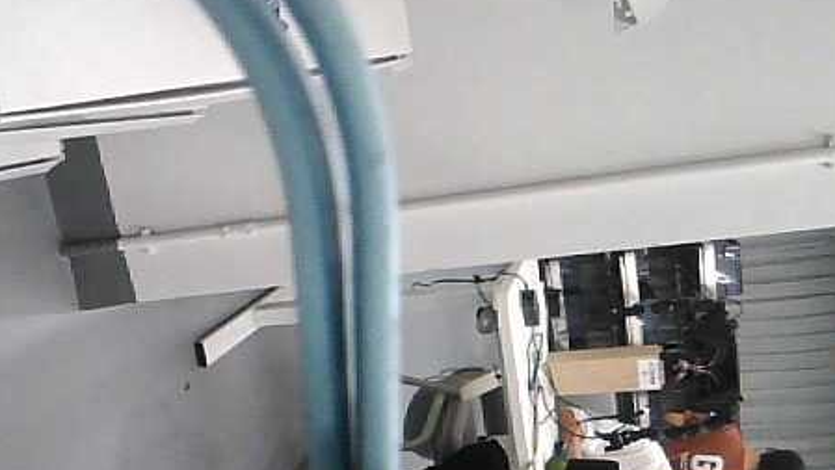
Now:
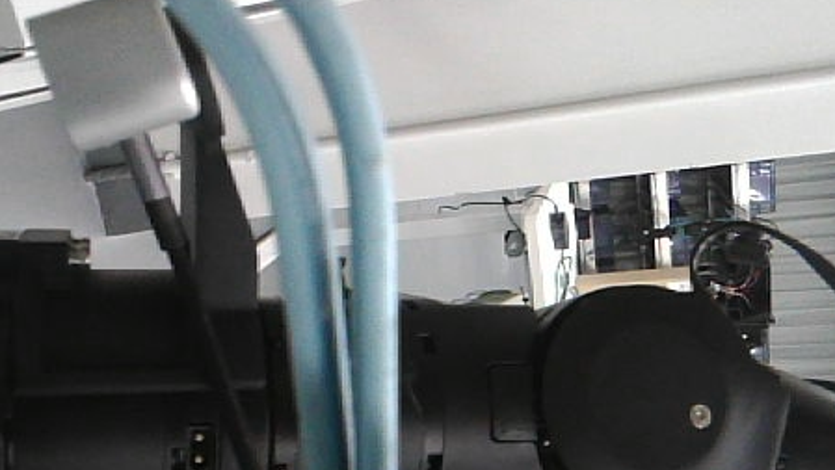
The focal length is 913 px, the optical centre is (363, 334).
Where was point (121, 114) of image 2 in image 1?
moved
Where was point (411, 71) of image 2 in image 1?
hidden
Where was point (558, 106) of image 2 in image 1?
[526, 186]
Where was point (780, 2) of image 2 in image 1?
[734, 90]
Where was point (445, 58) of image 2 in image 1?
[416, 139]
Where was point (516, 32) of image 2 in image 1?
[483, 116]
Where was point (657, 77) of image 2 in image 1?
[620, 159]
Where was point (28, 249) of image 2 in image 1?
moved
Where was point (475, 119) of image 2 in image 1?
[445, 198]
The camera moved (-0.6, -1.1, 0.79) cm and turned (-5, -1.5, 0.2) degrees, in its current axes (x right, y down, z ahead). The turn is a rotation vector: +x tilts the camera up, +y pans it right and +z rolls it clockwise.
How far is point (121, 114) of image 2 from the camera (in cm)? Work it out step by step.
In image 1: it moved, so can't triangulate
Depth: about 18.3 cm
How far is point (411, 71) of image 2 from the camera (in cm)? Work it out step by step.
In image 1: hidden, so can't triangulate
Depth: about 139.6 cm
